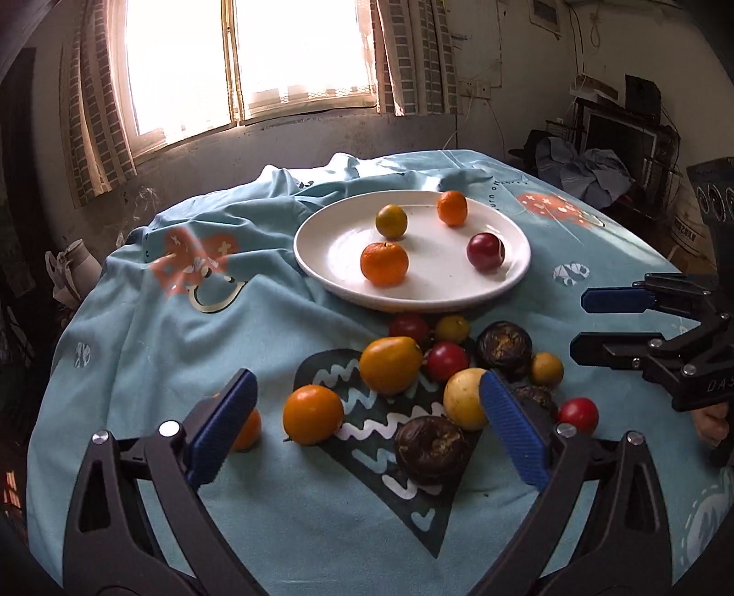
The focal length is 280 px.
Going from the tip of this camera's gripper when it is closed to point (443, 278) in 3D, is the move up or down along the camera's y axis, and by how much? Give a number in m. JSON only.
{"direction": "up", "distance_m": 0.047}

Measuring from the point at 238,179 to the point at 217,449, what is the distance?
1128mm

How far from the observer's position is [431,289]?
0.256 metres

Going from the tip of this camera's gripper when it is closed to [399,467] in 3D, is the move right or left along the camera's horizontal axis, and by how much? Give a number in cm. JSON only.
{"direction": "right", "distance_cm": 1.9}

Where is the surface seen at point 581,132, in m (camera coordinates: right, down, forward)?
(1.162, -0.861, 1.015)

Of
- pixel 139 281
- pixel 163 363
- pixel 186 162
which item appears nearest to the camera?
pixel 163 363

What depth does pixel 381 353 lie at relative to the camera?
173 millimetres

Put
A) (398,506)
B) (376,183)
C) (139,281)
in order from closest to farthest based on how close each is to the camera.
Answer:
(398,506), (139,281), (376,183)

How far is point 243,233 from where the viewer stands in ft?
1.091

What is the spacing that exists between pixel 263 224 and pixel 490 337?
316mm

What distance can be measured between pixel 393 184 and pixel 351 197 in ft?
0.321

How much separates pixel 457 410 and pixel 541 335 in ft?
0.347

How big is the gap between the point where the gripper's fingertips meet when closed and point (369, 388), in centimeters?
5.3

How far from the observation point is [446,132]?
1087 mm

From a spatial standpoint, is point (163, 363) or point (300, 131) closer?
point (163, 363)

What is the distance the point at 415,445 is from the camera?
0.134 metres

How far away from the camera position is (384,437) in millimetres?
160

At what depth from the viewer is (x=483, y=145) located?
3.703ft

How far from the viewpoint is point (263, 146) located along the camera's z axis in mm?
933

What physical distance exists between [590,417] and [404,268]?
19.9 cm

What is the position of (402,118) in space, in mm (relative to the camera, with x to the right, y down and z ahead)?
(146, -719, 1010)

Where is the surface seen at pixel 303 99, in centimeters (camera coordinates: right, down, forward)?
(-24.1, -72.1, 86.6)

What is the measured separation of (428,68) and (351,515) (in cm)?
114.4

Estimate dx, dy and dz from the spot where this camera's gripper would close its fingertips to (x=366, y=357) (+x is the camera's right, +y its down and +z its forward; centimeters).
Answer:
(0.0, 0.7, 4.5)

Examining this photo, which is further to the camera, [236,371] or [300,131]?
[300,131]

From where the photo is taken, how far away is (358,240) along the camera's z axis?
33.6 cm
